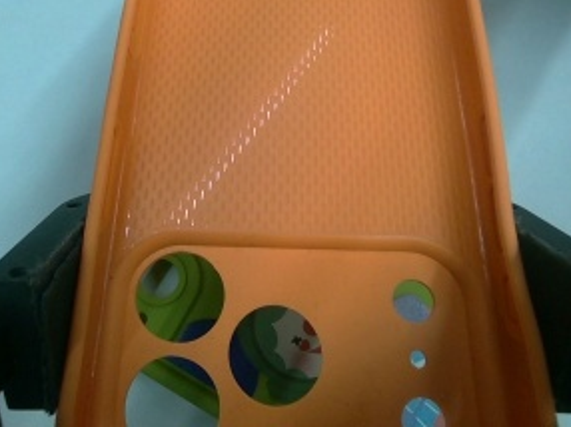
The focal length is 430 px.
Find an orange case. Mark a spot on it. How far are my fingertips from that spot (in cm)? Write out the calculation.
Where the fingertips would meet: at (282, 216), depth ≈ 11.4 cm
Orange case: at (302, 152), depth ≈ 8.8 cm
Forward = object depth − fingertip depth = 8.8 − 11.4 = -2.6 cm
Right of the fingertips ≈ 0.2 cm
Down from the fingertips ≈ -1.5 cm
Distance = √(forward² + right² + down²) = √((-2.6)² + 0.2² + (-1.5)²) = 3.0 cm
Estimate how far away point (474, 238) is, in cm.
7.9
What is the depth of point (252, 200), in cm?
8.3
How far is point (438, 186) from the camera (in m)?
0.083
